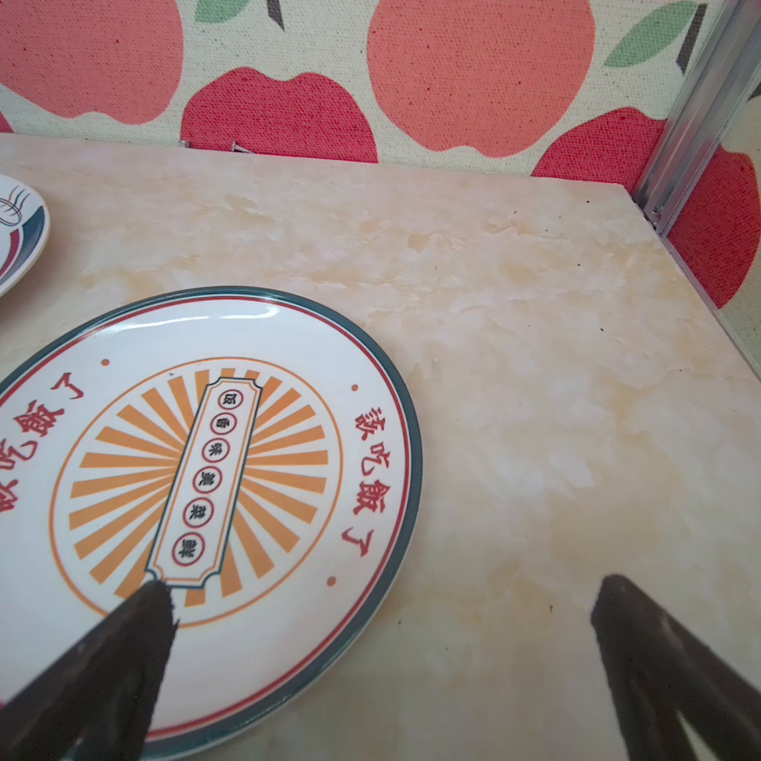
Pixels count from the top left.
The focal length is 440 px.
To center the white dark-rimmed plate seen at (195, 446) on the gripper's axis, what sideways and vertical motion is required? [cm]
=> Move 7.9 centimeters to the left and 3.0 centimeters down.
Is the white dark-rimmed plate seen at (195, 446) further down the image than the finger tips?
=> No.
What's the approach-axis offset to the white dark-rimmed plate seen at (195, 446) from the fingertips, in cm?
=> About 9.0 centimeters.
